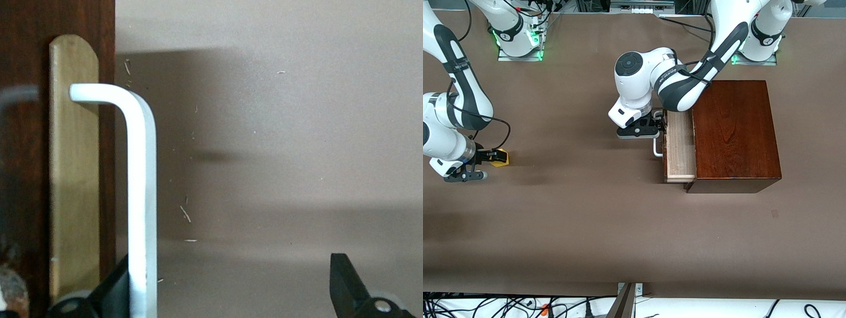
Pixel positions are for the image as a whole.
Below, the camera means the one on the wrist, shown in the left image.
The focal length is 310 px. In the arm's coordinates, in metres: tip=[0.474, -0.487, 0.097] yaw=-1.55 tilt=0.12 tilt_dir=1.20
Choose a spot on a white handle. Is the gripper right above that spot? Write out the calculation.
White handle: at (145, 203)
Spot straight below the gripper: (261, 209)
Error right in the image ≈ -0.029 m
Error up in the image ≈ 0.040 m
Image right, in the arm's axes = (cos(yaw), sin(yaw)) = (cos(-1.55), sin(-1.55)) = (0.021, -1.000)
Image up, in the arm's axes = (-sin(yaw), cos(yaw)) = (1.000, 0.021)
Move = error right × image right + error up × image up = -0.029 × (0.021, -1.000) + 0.040 × (1.000, 0.021) = (0.039, 0.030) m
New position = tip + move = (0.474, -0.487) + (0.039, 0.030) = (0.513, -0.457) m
Length of the move = √(0.039² + 0.030²) = 0.049 m
Lined up (within 0.02 m)? 0.049 ≥ 0.02, so no
